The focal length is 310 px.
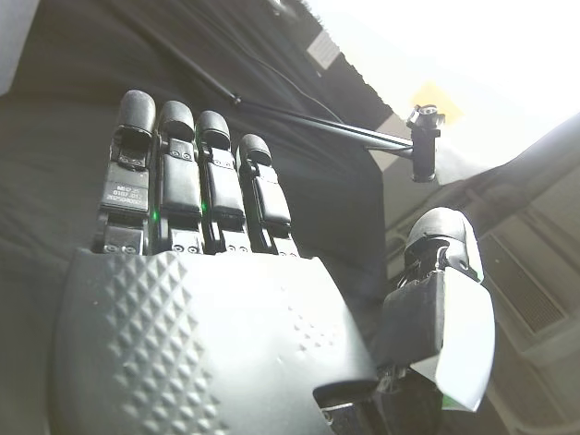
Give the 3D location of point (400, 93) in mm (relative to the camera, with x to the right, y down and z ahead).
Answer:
(184, -206, 521)

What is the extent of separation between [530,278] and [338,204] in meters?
1.220

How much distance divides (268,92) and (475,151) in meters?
0.502

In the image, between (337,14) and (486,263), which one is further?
(486,263)

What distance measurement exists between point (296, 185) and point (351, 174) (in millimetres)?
248

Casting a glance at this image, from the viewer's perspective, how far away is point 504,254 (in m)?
1.517

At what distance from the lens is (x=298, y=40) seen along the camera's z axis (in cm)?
90.8

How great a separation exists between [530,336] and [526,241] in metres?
0.463

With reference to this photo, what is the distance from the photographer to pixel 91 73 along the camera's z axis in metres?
0.554

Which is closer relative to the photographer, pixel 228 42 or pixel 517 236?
pixel 228 42

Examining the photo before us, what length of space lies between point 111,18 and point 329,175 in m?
0.595

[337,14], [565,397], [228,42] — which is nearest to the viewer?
[337,14]

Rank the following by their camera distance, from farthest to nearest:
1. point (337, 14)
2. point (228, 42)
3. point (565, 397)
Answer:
point (565, 397), point (228, 42), point (337, 14)

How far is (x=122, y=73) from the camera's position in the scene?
23.28 inches

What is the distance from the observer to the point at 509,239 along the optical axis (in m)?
1.526

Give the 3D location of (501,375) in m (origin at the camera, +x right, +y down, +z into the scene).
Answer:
(1.019, 0.760, 1.377)

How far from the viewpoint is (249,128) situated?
757 millimetres

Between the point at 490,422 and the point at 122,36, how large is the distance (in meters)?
1.974

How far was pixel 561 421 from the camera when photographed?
1.194 metres

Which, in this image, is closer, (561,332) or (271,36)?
(271,36)

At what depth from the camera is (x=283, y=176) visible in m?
0.779

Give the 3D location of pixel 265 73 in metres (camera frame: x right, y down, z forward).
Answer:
(-0.062, -0.368, 0.815)

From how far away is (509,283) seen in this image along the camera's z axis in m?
1.472
